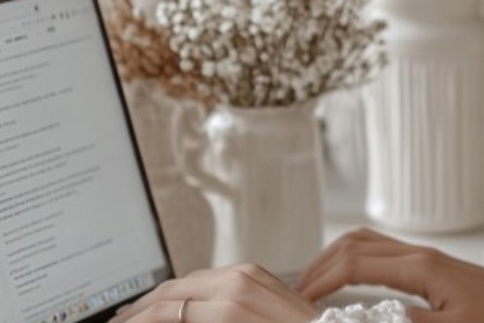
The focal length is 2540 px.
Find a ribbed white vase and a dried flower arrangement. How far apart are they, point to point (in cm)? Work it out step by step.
Ribbed white vase: pixel (427, 84), depth ≈ 205.1 cm
Dried flower arrangement: pixel (250, 13), depth ≈ 181.2 cm
Offset in the image plane ≈ 14.2 cm
Depth offset = 205.1 - 181.2 = 23.9 cm
Total distance = √(offset in the image plane² + depth offset²) = √(14.2² + 23.9²) = 27.8 cm
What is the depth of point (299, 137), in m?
1.885
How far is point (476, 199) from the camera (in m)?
2.078
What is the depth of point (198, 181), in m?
1.914
